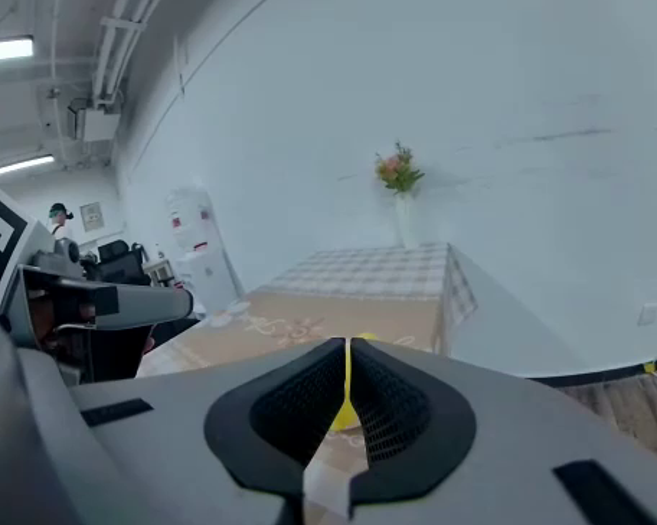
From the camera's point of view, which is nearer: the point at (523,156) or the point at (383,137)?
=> point at (523,156)
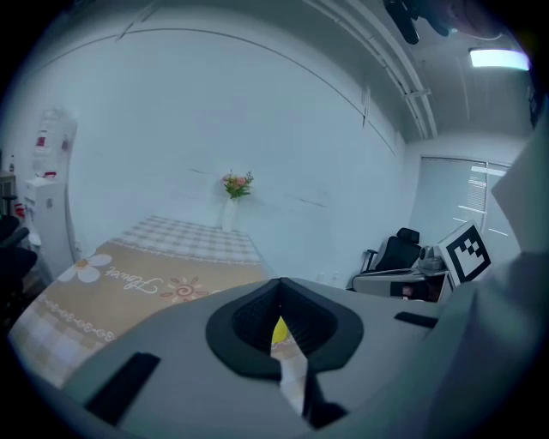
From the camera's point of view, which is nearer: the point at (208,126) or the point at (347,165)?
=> point at (208,126)
